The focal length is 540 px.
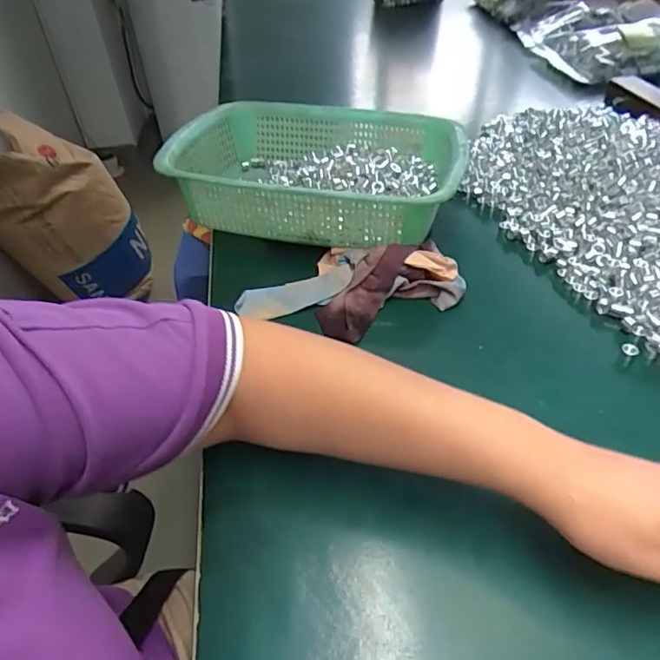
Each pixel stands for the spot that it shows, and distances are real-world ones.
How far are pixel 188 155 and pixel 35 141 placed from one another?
1165 mm

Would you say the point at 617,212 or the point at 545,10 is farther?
the point at 545,10

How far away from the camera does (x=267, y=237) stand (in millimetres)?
553

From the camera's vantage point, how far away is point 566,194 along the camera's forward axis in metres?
0.57

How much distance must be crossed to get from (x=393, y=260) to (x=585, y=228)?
7.84 inches

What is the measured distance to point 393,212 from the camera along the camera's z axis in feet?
1.60

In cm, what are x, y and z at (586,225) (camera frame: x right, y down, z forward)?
(25.2, -10.3, 52.7)

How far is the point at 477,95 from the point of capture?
1.48 m

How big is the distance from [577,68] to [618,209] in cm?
54.2

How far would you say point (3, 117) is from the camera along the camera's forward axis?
1.48 metres

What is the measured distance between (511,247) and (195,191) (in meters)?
0.33

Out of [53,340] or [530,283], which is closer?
[53,340]

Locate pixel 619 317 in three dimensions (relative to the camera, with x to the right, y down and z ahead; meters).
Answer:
(0.247, -0.011, 0.458)

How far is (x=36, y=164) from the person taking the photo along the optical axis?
4.408 ft

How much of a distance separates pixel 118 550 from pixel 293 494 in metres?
0.25

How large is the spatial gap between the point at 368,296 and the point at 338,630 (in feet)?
0.91

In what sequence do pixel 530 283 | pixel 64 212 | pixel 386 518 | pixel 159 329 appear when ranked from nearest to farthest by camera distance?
pixel 159 329, pixel 386 518, pixel 530 283, pixel 64 212

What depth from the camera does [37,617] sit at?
236 mm

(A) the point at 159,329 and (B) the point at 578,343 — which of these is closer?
(A) the point at 159,329

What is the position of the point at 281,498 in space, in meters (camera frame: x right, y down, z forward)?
(-0.032, 0.111, 0.354)

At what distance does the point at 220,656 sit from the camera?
276mm

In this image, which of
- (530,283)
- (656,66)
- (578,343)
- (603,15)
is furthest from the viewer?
(603,15)

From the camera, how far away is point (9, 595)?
233mm
